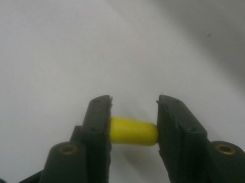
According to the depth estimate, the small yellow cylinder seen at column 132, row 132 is 85mm from the camera.
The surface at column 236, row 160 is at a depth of 64mm.
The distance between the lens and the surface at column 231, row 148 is 69mm.
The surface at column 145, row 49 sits 150mm from the camera.
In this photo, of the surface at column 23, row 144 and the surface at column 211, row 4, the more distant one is the surface at column 211, row 4.
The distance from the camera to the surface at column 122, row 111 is 134mm.
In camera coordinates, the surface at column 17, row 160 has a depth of 121mm.
